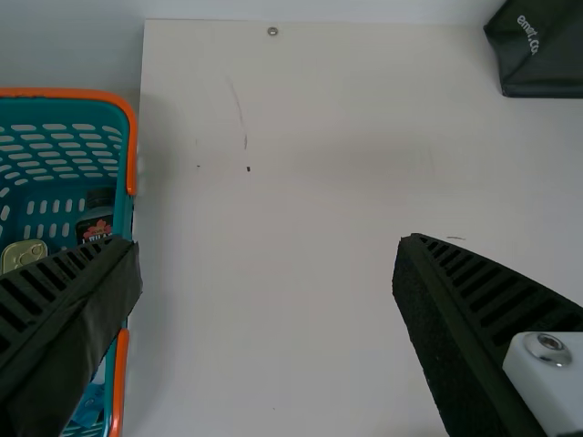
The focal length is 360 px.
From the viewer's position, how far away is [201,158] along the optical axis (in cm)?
41.5

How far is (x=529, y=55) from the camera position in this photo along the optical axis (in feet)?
1.475

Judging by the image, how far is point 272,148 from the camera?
429 mm

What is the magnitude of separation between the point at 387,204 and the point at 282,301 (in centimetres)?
16.8

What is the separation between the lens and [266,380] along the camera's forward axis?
0.350m

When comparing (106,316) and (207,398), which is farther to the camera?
(207,398)

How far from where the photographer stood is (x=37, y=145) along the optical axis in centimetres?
44.0

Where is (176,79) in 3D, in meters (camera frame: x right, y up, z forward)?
(-0.145, 0.168, 0.444)

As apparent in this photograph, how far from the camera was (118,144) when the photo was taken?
446 mm

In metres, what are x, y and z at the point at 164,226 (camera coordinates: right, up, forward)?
(-0.139, -0.014, 0.387)

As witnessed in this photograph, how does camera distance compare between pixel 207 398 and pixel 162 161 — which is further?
pixel 162 161

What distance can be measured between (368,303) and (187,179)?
0.245m

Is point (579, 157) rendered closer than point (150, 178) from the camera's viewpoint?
No

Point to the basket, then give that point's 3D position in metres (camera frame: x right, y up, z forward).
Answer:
[132,147], at (-0.155, 0.064, 0.345)

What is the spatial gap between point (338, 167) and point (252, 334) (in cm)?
21.5

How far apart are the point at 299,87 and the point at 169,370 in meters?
0.360

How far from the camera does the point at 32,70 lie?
52.8cm

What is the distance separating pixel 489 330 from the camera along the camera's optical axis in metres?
0.074
